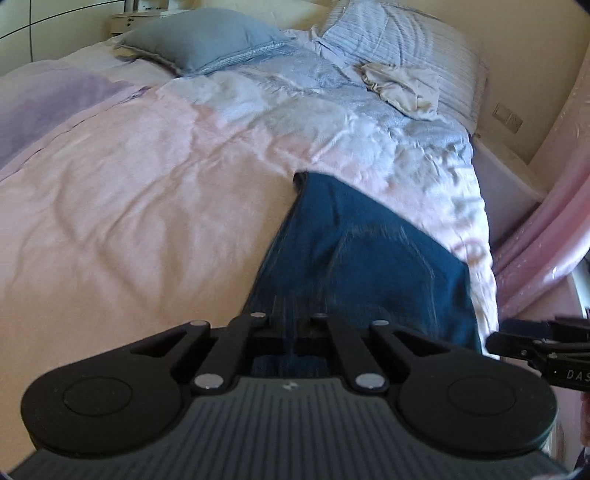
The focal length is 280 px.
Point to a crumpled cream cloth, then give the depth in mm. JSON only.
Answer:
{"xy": [398, 87], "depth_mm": 775}

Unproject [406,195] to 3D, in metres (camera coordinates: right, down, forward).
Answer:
(0.184, -0.067, 0.409)

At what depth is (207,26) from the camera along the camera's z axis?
1.943 ft

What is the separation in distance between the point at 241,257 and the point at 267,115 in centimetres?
35.8

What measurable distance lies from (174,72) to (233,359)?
2.375 ft

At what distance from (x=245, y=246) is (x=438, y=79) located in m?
1.012

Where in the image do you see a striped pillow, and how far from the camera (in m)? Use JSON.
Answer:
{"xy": [398, 41], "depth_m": 0.830}

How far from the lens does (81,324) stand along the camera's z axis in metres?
0.189

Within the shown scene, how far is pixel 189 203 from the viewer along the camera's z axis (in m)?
0.319

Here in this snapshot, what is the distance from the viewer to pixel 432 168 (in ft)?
1.602

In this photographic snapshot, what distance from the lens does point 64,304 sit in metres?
0.195

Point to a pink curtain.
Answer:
[546,236]

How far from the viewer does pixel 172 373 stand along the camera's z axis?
0.061 metres

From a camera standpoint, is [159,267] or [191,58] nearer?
[159,267]

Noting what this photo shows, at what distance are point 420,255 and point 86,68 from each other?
38.74 inches

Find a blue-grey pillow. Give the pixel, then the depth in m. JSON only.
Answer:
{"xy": [207, 37], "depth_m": 0.581}

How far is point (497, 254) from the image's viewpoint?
3.060 feet

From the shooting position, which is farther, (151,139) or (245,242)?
(151,139)

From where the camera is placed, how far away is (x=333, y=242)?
26.6 centimetres

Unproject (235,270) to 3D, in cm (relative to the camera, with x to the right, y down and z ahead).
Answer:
(-5.4, 3.2, 26.8)

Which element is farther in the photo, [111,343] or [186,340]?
[111,343]
